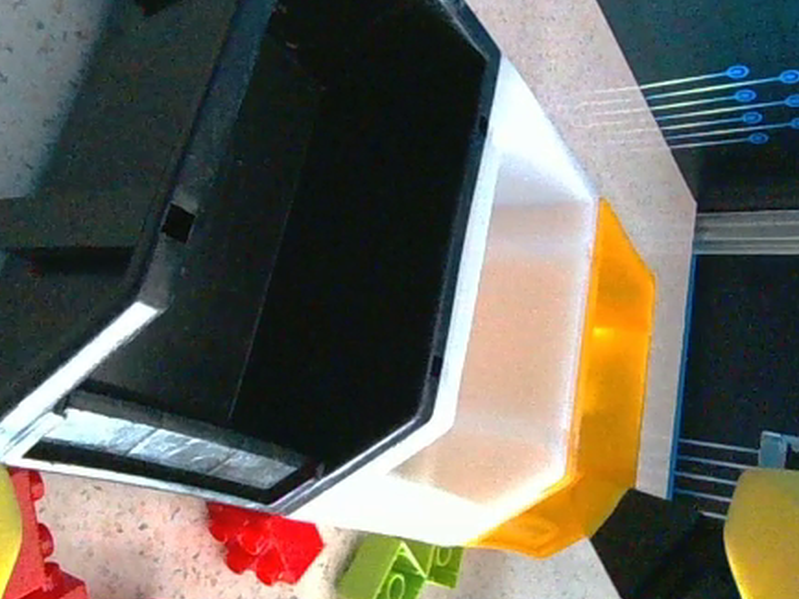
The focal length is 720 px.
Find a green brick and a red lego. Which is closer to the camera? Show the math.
Green brick: pixel (382, 585), depth: about 30.8 cm
Red lego: pixel (279, 548), depth: about 24.9 cm
Comparison: 24.9 < 30.8
Closer: red lego
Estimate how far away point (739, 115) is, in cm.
69.1
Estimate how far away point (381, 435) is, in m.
0.22
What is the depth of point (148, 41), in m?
0.20
